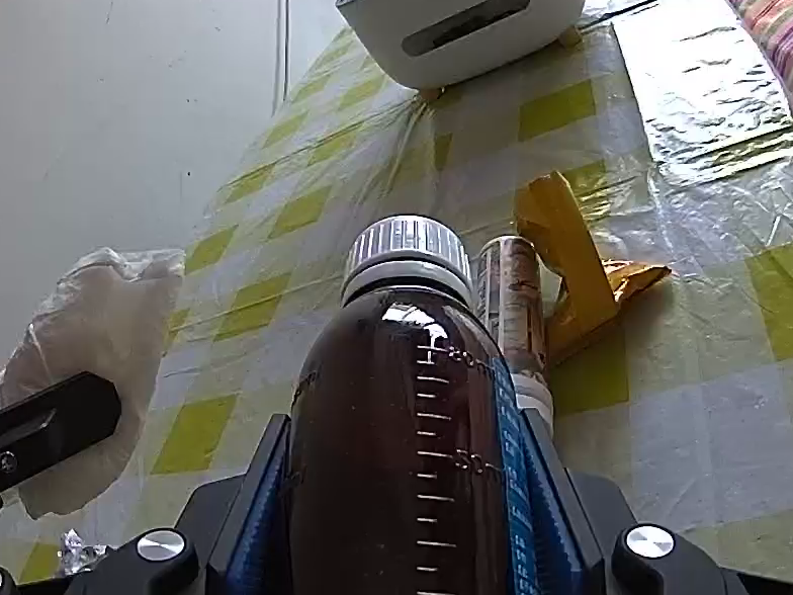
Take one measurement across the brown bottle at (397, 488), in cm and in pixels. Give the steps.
Actual span ≈ 3.9 cm
Edge pixels: (281, 488), (526, 488)
Span in the image = 526 - 281 = 245 px
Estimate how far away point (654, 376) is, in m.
0.218
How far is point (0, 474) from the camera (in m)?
0.119
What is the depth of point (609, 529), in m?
0.080
